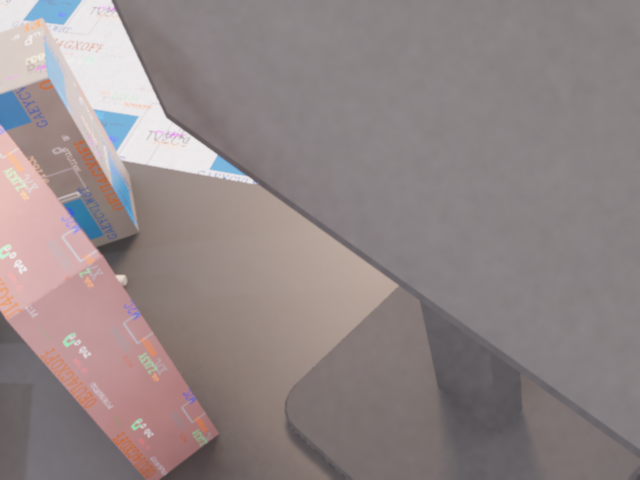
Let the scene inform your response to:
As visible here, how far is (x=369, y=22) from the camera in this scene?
372 millimetres

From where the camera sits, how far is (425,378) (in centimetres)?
66.3

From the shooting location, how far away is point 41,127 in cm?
70.1

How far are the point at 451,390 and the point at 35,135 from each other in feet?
1.192

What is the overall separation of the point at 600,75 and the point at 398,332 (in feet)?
1.375

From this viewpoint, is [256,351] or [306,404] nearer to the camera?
[306,404]

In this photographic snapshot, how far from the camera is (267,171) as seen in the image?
0.587 metres

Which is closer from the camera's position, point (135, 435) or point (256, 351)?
point (135, 435)

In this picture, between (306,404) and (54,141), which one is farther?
(54,141)

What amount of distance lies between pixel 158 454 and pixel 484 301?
29.0 cm

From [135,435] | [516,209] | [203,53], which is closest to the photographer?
[516,209]

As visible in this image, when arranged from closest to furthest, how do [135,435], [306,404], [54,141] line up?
[135,435] < [306,404] < [54,141]

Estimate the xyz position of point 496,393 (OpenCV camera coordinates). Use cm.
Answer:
(11.1, 9.6, 58.3)

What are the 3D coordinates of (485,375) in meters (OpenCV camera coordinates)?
(0.102, 0.083, 0.570)

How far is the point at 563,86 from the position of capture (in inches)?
12.09

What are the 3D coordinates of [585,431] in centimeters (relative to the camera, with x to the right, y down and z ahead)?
(17.6, 12.7, 61.6)

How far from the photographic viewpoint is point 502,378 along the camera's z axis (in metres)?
0.577

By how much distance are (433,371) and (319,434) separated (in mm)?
93

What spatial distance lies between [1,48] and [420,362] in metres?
0.392

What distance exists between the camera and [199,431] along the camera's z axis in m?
0.662

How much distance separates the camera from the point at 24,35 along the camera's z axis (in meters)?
0.705

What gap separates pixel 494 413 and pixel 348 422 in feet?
0.352

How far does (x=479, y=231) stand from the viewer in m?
0.423
